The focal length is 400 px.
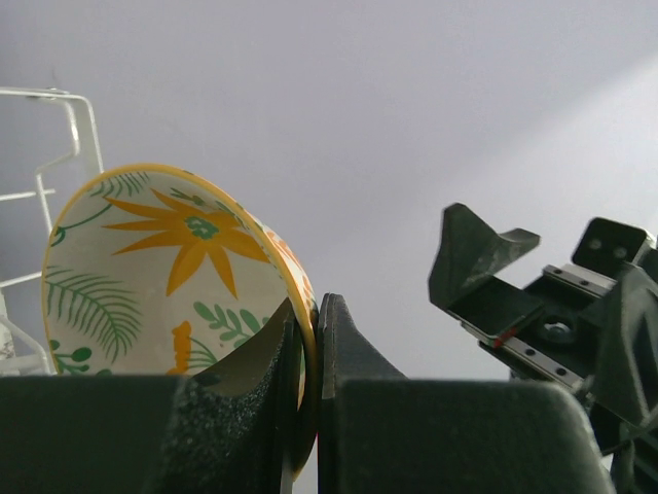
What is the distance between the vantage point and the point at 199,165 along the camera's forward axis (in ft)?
1.712

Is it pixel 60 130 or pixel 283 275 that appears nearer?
pixel 283 275

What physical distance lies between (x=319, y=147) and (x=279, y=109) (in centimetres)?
7.1

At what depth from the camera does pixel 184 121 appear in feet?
1.659

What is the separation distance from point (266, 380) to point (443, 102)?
55.0 cm

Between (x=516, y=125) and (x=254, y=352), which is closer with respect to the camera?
(x=254, y=352)

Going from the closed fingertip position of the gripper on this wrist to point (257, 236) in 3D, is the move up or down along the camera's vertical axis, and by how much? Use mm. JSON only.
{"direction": "up", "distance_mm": 23}

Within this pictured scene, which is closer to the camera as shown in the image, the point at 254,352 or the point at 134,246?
the point at 254,352

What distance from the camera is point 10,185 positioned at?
18.53 inches

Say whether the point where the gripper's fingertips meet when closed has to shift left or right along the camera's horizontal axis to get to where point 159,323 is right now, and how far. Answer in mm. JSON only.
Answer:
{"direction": "left", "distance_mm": 71}

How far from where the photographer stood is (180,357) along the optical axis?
18.2 centimetres

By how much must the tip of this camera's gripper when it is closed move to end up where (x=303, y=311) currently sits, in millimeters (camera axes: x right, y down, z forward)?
(-1, -3, -40)

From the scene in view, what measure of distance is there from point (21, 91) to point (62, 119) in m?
0.334

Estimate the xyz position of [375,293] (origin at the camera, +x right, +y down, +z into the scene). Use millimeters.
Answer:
(64, 61, 600)

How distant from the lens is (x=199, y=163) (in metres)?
0.521

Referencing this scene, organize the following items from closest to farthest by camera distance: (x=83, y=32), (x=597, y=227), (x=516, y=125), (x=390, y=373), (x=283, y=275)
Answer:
(x=390, y=373), (x=283, y=275), (x=597, y=227), (x=83, y=32), (x=516, y=125)

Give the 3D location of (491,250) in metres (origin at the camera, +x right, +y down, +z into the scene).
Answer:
(0.108, -0.001, 0.273)

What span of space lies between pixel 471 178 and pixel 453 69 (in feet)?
0.491

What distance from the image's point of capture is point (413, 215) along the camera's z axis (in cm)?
58.0

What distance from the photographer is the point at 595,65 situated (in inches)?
22.15

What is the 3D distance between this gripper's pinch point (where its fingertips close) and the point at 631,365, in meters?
0.147

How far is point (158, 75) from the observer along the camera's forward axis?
1.598 ft

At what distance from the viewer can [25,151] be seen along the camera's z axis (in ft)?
1.543

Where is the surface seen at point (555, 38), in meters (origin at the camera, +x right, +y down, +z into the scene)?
(0.306, -0.293, 0.547)

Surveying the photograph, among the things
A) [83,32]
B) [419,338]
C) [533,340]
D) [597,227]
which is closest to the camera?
[533,340]

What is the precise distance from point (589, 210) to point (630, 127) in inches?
5.22

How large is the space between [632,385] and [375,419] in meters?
0.205
